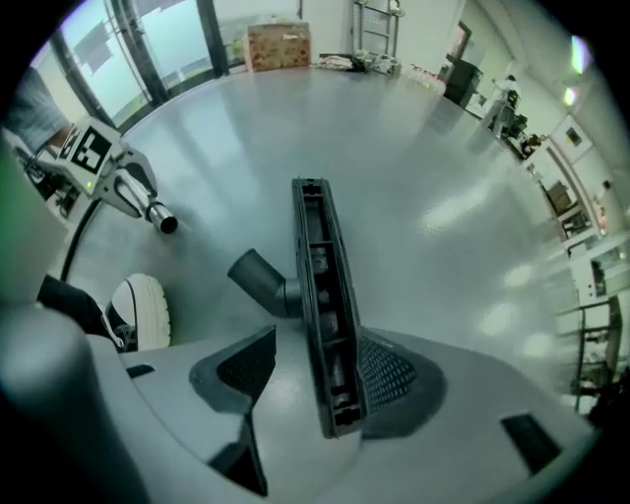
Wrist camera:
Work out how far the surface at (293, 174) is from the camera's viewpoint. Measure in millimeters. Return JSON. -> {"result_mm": 264}
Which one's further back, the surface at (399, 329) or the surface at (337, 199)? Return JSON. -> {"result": "surface at (337, 199)"}
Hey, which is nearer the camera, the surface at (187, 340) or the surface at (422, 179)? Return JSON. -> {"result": "surface at (187, 340)"}
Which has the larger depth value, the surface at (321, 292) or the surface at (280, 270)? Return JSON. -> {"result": "surface at (280, 270)"}
